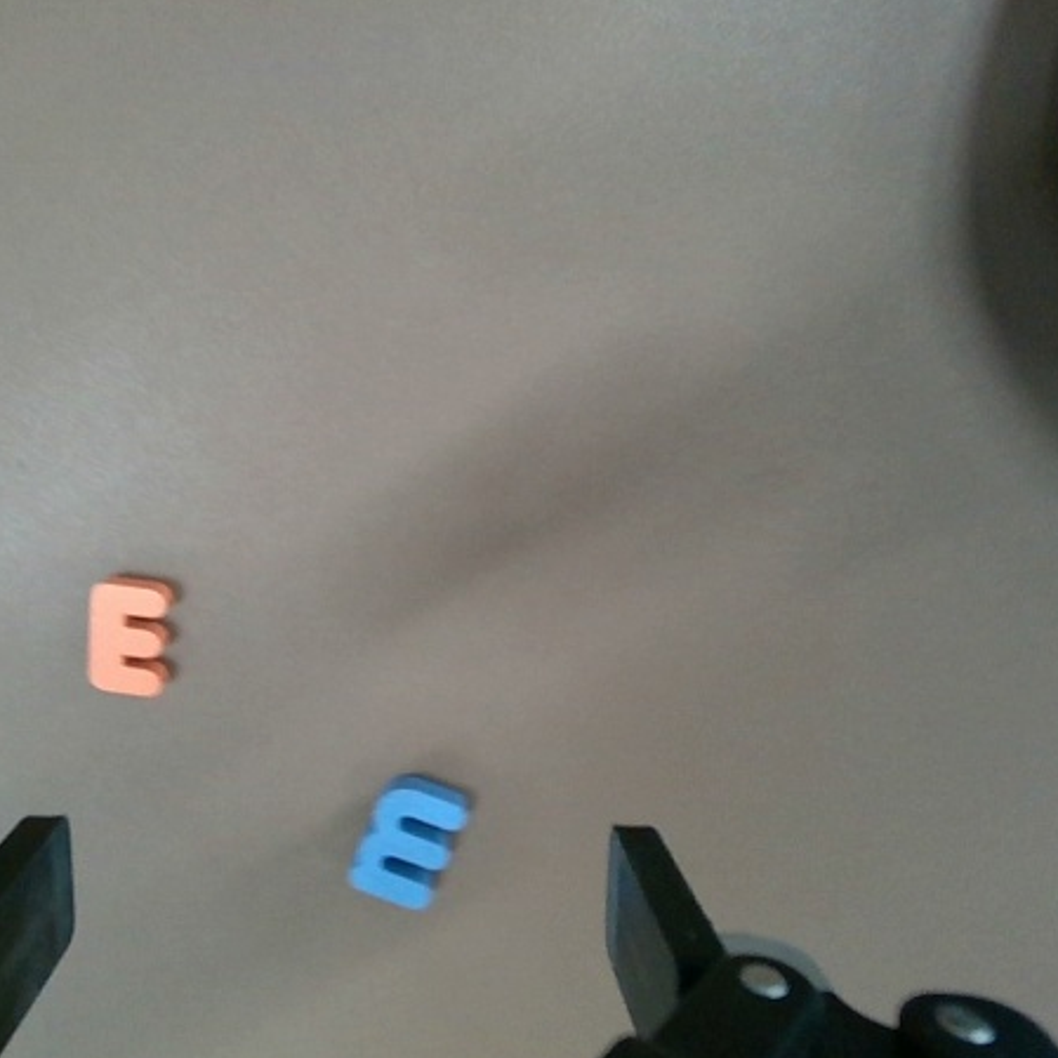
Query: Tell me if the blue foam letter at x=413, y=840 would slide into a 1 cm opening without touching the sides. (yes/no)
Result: No.
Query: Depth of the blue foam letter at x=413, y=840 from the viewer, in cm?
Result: That's 25.8 cm.
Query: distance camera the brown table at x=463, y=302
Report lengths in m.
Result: Estimated at 0.229 m.
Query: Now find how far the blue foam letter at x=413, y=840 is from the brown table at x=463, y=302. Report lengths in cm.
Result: Around 14.8 cm.
